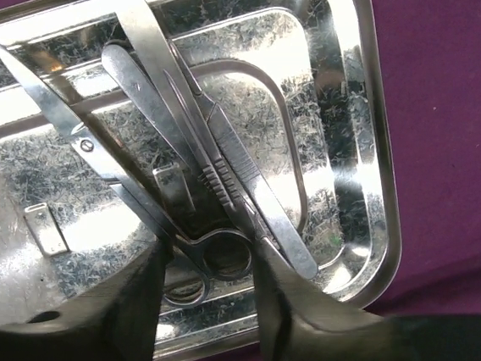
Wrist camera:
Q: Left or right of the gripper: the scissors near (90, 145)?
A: left
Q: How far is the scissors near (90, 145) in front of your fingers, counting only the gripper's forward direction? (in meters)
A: 0.020
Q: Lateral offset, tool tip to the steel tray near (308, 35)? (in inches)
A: 1.6 to the right
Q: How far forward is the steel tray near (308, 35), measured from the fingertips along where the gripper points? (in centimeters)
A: 5.2
